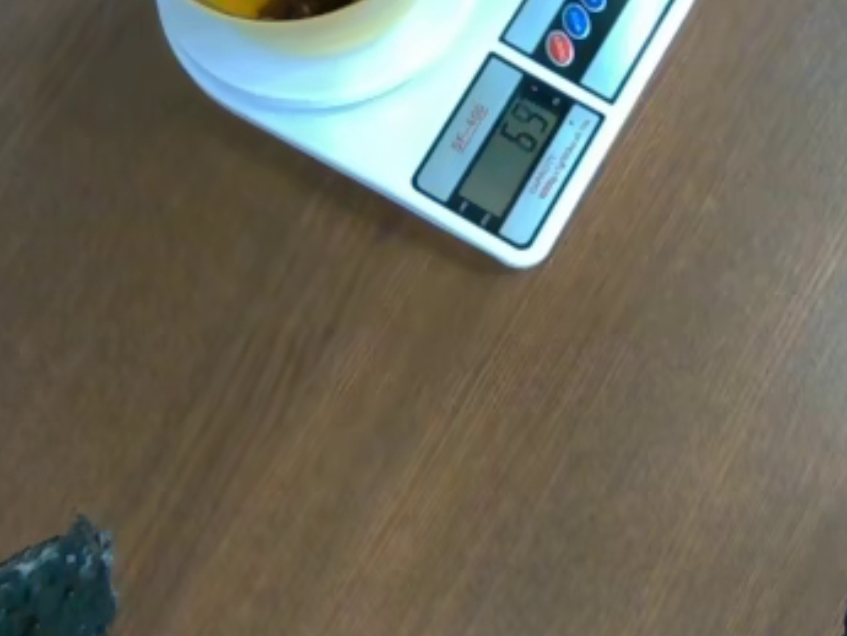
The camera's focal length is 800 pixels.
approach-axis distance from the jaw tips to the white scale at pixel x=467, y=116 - 0.261m
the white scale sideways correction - 0.010m to the left
